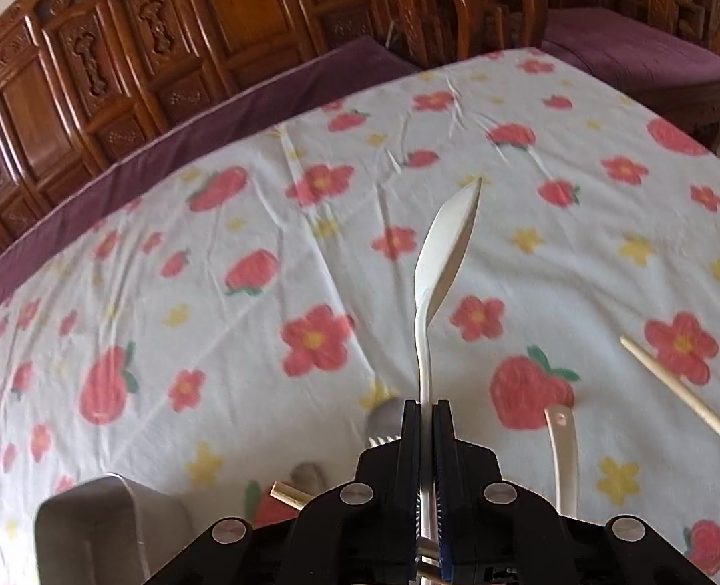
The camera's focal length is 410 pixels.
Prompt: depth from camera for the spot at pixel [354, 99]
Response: About 503 mm.

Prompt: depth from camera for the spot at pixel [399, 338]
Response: About 262 mm.

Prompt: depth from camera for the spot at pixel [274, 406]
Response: About 256 mm.

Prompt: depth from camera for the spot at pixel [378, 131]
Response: About 432 mm.

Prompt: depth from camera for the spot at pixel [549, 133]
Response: About 361 mm.

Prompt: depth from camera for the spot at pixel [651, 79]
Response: About 607 mm.

